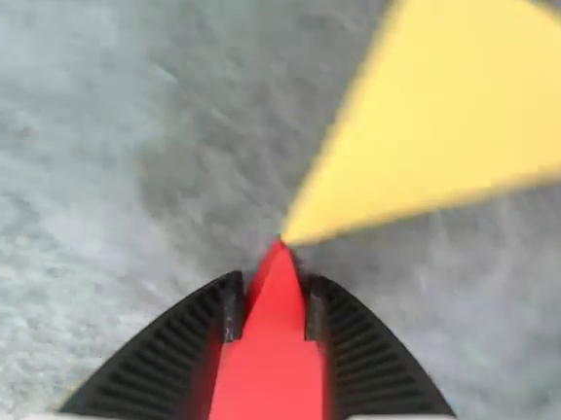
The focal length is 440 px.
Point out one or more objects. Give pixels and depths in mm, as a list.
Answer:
- yellow triangle (448, 130): 105 mm

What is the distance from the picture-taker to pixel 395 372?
9.0 centimetres

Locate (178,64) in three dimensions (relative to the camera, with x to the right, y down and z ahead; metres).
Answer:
(-0.025, -0.035, 0.107)

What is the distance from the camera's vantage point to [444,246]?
11.6 centimetres

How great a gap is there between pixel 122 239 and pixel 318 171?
6.1 centimetres

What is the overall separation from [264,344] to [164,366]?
0.126 feet

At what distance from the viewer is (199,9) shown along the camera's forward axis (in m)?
0.102

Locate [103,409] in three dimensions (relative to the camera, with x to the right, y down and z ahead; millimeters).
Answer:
(-31, 35, 77)

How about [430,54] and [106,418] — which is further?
[430,54]

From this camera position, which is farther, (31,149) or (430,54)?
(31,149)

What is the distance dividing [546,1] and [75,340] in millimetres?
160

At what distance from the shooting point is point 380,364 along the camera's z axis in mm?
92

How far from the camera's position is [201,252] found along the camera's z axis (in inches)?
4.98

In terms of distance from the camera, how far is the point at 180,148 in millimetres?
116

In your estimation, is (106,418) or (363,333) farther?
(363,333)

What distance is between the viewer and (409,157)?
0.357 ft

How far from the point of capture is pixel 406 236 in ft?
0.383

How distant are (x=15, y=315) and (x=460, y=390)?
0.471ft
